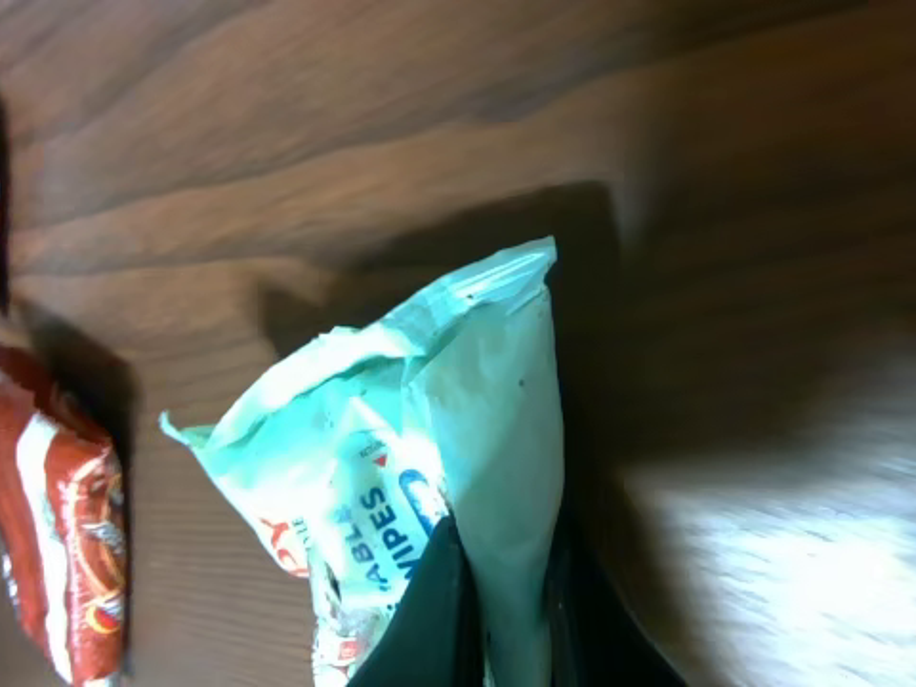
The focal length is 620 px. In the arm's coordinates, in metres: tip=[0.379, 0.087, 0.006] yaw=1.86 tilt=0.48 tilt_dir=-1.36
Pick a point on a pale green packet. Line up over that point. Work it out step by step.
Pale green packet: pixel (422, 390)
Going straight down, the gripper lands at: (541, 506)
Gap right in the picture ≈ -0.006 m
Gap up in the picture ≈ 0.031 m
Picture right, in the arm's axes = (cos(yaw), sin(yaw)) = (cos(1.86), sin(1.86)) = (-0.285, 0.958)
Picture up, in the arm's axes = (-sin(yaw), cos(yaw)) = (-0.958, -0.285)
Move = gap right × picture right + gap up × picture up = -0.006 × (-0.285, 0.958) + 0.031 × (-0.958, -0.285) = (-0.028, -0.015) m
Target = tip + move = (0.379, 0.087) + (-0.028, -0.015) = (0.351, 0.072) m
Length of the move = √((-0.028)² + (-0.015)²) = 0.032 m
Lined up to begin with (within 0.02 m)? 0.032 ≥ 0.02, so no
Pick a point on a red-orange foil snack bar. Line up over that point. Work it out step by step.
Red-orange foil snack bar: pixel (46, 464)
Going straight down, the gripper lands at: (541, 506)
Gap right in the picture ≈ -0.135 m
Gap up in the picture ≈ -0.026 m (measured parallel to the ground, though from here the point appears above the landing spot)
Picture right, in the arm's axes = (cos(yaw), sin(yaw)) = (cos(1.86), sin(1.86)) = (-0.285, 0.958)
Picture up, in the arm's axes = (-sin(yaw), cos(yaw)) = (-0.958, -0.285)
Move = gap right × picture right + gap up × picture up = -0.135 × (-0.285, 0.958) + (-0.026) × (-0.958, -0.285) = (0.063, -0.122) m
Target = tip + move = (0.379, 0.087) + (0.063, -0.122) = (0.442, -0.035) m
Length of the move = √(0.063² + (-0.122)²) = 0.137 m
Lined up to begin with (within 0.02 m)? 0.137 ≥ 0.02, so no
